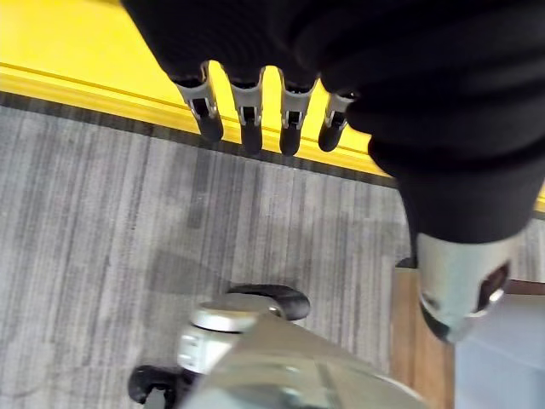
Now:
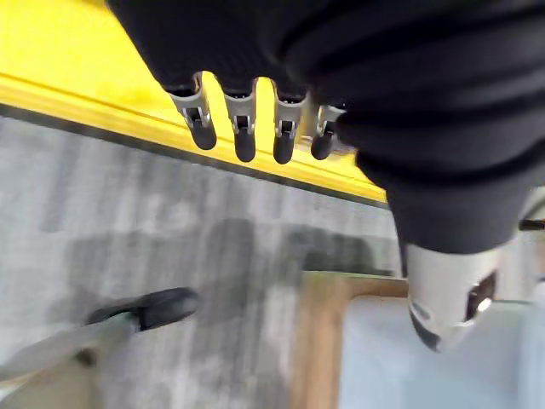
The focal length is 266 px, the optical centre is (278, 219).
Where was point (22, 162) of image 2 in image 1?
[133, 168]
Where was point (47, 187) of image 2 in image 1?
[154, 190]
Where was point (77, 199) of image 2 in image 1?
[177, 200]
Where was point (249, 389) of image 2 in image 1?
hidden
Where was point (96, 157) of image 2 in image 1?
[191, 162]
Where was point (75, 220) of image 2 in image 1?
[176, 218]
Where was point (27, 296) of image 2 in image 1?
[141, 283]
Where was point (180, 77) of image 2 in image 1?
on the gripper
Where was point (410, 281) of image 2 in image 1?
on the gripper
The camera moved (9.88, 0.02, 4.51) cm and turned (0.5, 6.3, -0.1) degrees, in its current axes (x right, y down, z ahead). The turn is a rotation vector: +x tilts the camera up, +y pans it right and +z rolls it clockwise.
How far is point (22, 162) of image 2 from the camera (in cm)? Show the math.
Same point in image 1: (133, 168)
Lens distortion: small
Without the rotation = (133, 168) rotated by (-0.5, -6.3, 0.1) degrees = (93, 167)
Shift in x = 93 - 22 = 71 px
Pixels from centre = 93 - 278 = -185 px
Depth = (focal length * move right - pixels from centre * move ahead) / shift = (266 * 9.88 - (-185) * 4.51) / 71 = (2628.08 - (-834.35)) / 71 = 3462.43 / 71 = 48.8 cm
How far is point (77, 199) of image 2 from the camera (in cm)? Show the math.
Same point in image 1: (177, 200)
Lens distortion: small
Without the rotation = (177, 200) rotated by (-0.5, -6.3, 0.1) degrees = (142, 201)
Shift in x = 142 - 77 = 65 px
Pixels from centre = 142 - 278 = -136 px
Depth = (focal length * move right - pixels from centre * move ahead) / shift = (266 * 9.88 - (-136) * 4.51) / 65 = (2628.08 - (-613.36)) / 65 = 3241.44 / 65 = 49.9 cm
